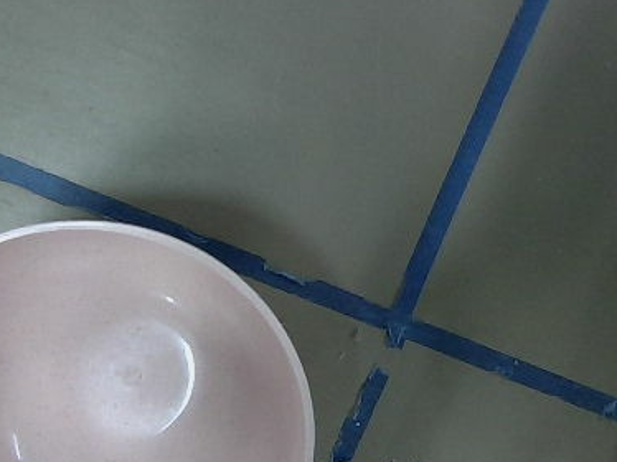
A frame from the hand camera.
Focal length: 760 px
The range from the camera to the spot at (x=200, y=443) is 31.6 centimeters.
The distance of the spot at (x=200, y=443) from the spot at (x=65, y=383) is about 6.0 centimeters.
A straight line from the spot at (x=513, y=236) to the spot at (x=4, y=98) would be 21.5 centimeters long.
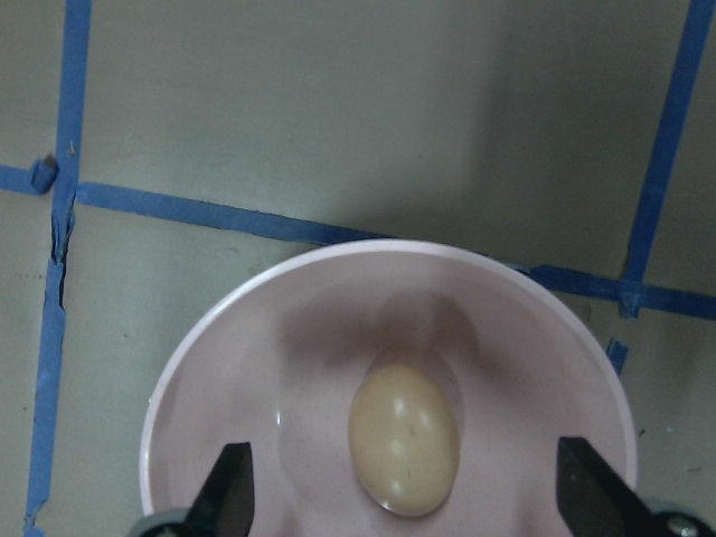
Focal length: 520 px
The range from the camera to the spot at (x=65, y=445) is 22.9 centimeters.
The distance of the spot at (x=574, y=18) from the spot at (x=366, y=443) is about 18.1 centimeters.
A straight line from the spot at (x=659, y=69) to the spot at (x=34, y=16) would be 24.5 centimeters long.
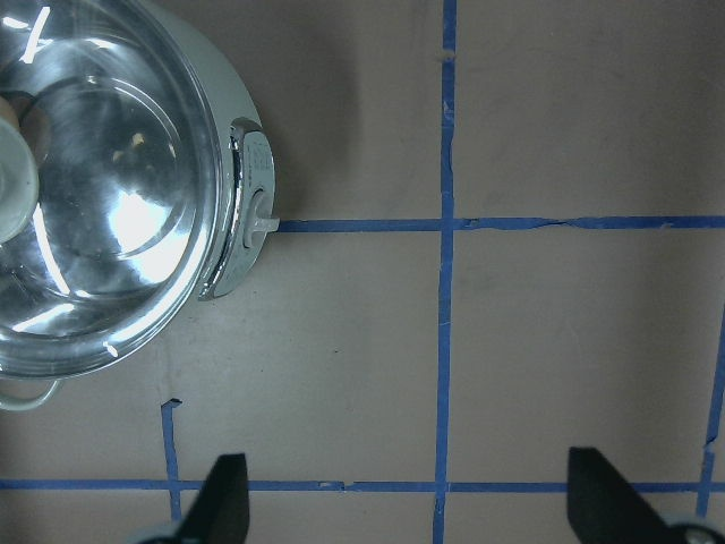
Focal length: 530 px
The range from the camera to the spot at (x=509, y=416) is 46.1 centimeters.
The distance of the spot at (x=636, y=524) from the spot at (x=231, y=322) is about 38.2 centimeters.
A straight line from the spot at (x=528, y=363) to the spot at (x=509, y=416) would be 5.1 centimeters long.
